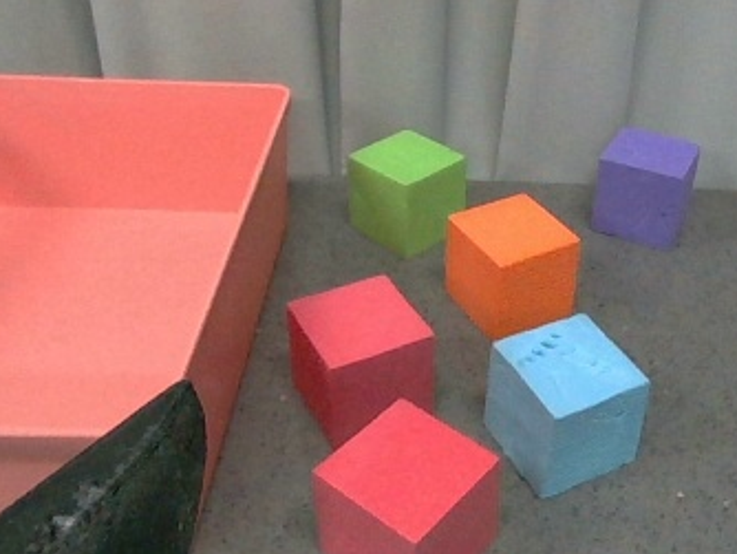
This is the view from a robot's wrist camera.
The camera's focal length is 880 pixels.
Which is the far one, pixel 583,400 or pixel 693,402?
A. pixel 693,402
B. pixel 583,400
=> A
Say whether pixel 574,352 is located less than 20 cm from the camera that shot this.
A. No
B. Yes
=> A
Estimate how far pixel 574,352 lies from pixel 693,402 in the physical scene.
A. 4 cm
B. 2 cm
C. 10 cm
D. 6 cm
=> C
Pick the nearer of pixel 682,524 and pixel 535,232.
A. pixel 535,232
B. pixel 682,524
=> B
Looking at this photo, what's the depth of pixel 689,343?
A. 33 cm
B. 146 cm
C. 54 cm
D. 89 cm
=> C
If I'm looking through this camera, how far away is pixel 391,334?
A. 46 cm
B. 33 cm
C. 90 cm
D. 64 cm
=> A
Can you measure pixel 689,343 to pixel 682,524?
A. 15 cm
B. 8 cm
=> A
